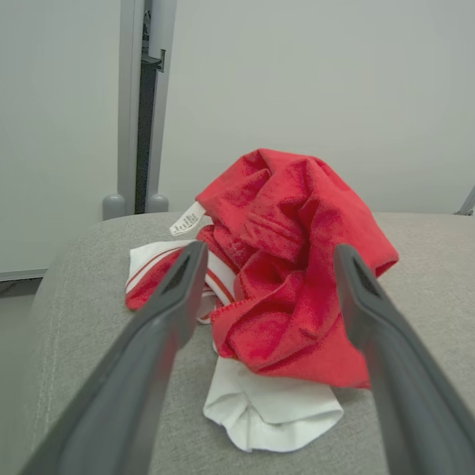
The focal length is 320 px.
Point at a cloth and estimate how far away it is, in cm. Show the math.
Position in the image: (286, 210)
Edges: (274, 375), (308, 156)
Size in pixels = √((308 − 274)² + (375 − 156)²) = 222 px
Real size ≈ 11.6 cm
Depth = focal length × real size / size in pixels = 320 × 11.6 / 222 = 16.7 cm
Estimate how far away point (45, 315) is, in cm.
26.2
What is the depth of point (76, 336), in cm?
22.7
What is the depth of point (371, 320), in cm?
7.5
